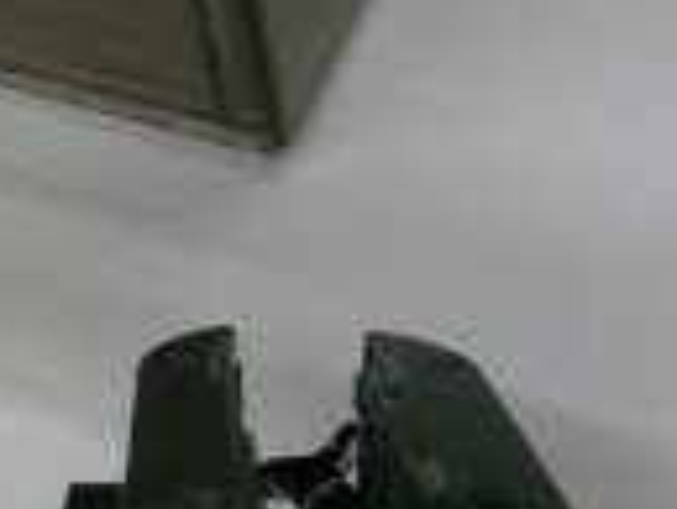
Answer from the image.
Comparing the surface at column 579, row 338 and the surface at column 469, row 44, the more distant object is the surface at column 469, row 44.
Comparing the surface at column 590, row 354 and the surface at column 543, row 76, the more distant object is the surface at column 543, row 76.
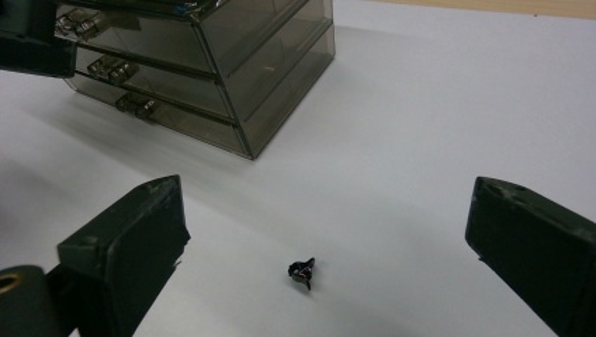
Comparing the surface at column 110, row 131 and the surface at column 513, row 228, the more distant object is the surface at column 110, row 131.
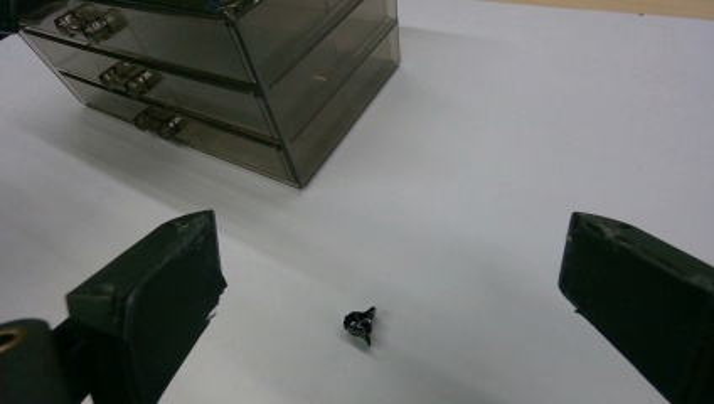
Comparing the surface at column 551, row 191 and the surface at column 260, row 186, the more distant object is the surface at column 260, row 186.
